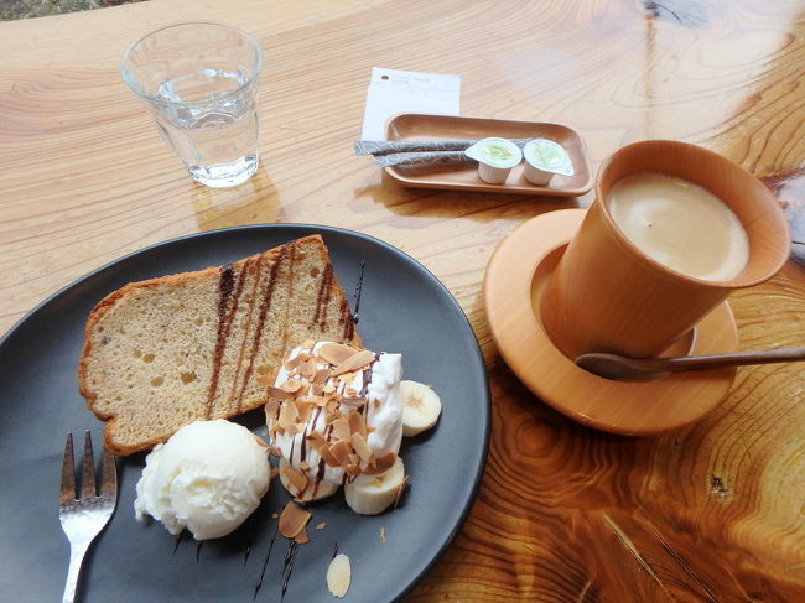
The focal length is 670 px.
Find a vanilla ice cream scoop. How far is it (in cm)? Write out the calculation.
Location: (204, 479)
Edge pixels: (135, 510), (266, 451)
Apparent size = sqrt((266 - 135)**2 + (510 - 451)**2) = 144 px
Physical size ~ 5.9 cm
Depth = focal length * physical size / apparent size = 670 * 5.9 / 144 = 27.5 cm
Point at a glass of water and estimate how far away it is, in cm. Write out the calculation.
Location: (201, 95)
Edge pixels: (169, 26), (240, 182)
Apparent size = sqrt((240 - 169)**2 + (182 - 26)**2) = 171 px
Physical size ~ 10.4 cm
Depth = focal length * physical size / apparent size = 670 * 10.4 / 171 = 40.7 cm
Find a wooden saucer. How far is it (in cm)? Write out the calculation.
Location: (561, 373)
Edge pixels: (487, 269), (700, 417)
Apparent size = sqrt((700 - 487)**2 + (417 - 269)**2) = 259 px
Physical size ~ 11.8 cm
Depth = focal length * physical size / apparent size = 670 * 11.8 / 259 = 30.5 cm
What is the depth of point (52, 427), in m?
0.298
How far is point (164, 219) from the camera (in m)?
0.391
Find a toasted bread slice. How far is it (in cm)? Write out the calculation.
Location: (204, 339)
Edge pixels: (86, 399), (333, 275)
Apparent size = sqrt((333 - 86)**2 + (399 - 275)**2) = 276 px
Physical size ~ 13.3 cm
Depth = focal length * physical size / apparent size = 670 * 13.3 / 276 = 32.3 cm
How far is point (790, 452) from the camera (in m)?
0.308
